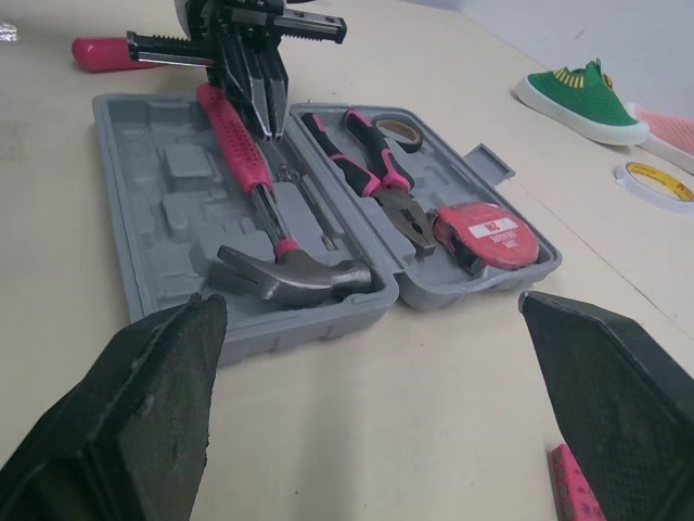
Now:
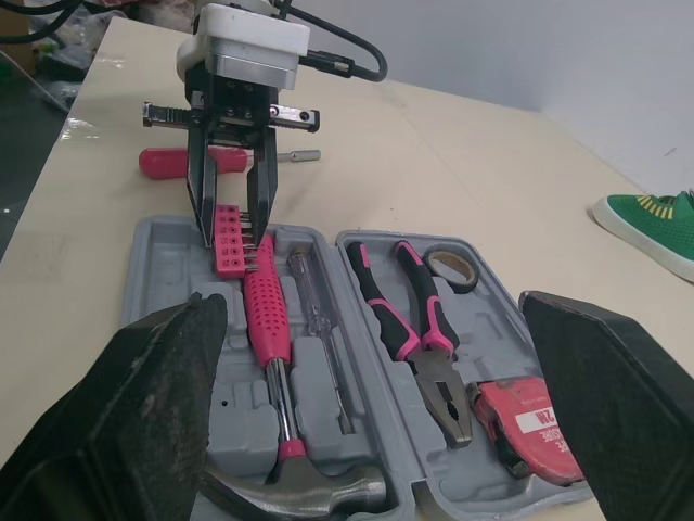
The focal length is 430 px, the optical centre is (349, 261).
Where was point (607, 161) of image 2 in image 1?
[525, 52]
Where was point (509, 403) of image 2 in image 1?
[462, 219]
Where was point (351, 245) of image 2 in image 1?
[305, 116]
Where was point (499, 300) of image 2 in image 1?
[443, 153]
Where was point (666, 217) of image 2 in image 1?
[578, 86]
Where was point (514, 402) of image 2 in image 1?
[466, 218]
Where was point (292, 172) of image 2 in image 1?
hidden
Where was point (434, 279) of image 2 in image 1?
[384, 138]
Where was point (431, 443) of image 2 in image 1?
[403, 249]
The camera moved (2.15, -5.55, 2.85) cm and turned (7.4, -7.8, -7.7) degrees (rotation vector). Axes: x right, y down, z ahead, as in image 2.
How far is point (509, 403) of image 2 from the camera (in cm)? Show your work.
Match in image 1: (462, 219)
Lens distortion: small
Corrected for the turn = (462, 219) rotated by (-7.4, 7.8, 7.7) degrees = (528, 294)
Shift in y = 294 - 403 = -109 px
Pixels from centre = 294 - 261 = 33 px
Depth = (focal length * move down - pixels from centre * move ahead) / shift = (430 * (-5.55) - 33 * 2.85) / (-109) = (-2386.5 - 94.05) / (-109) = -2480.55 / (-109) = 22.8 cm
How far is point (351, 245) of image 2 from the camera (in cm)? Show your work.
Match in image 1: (305, 116)
Lens distortion: small
Corrected for the turn = (305, 116) rotated by (-7.4, 7.8, 7.7) degrees = (380, 175)
Shift in y = 175 - 245 = -70 px
Pixels from centre = 175 - 261 = -86 px
Depth = (focal length * move down - pixels from centre * move ahead) / shift = (430 * (-5.55) - (-86) * 2.85) / (-70) = (-2386.5 - (-245.1)) / (-70) = -2141.4 / (-70) = 30.6 cm
